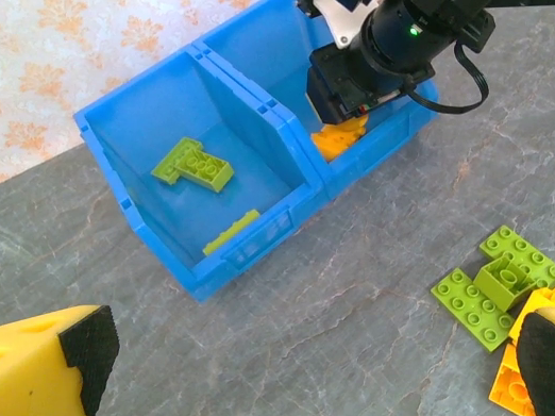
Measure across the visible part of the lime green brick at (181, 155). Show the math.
True size ≈ 6.1 cm
Endpoints: (161, 179), (194, 141)
Size in pixels = √((194 - 161)² + (179 - 141)²) = 50 px
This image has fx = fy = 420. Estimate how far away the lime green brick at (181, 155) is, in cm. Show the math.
Distance from the camera = focal length × true size / size in pixels = 420 × 6.1 / 50 = 51.2 cm
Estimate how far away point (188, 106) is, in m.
0.516
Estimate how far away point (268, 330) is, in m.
0.368
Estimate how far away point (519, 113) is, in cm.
45.4
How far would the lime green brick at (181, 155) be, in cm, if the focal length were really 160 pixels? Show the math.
Distance from the camera = focal length × true size / size in pixels = 160 × 6.1 / 50 = 19.5 cm
